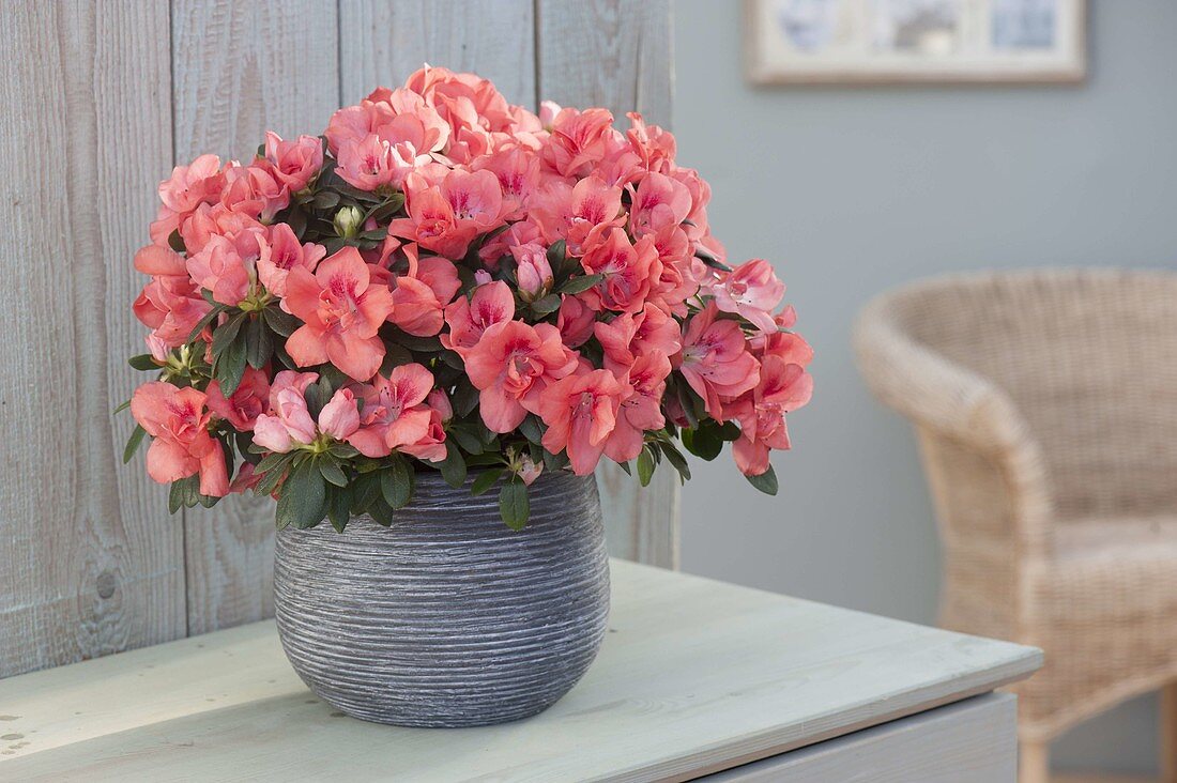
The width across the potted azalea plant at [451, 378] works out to 302 mm.
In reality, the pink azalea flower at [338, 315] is 58 mm wide.
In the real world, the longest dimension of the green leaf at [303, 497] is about 33 mm.
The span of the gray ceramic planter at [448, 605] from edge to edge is 171 mm.
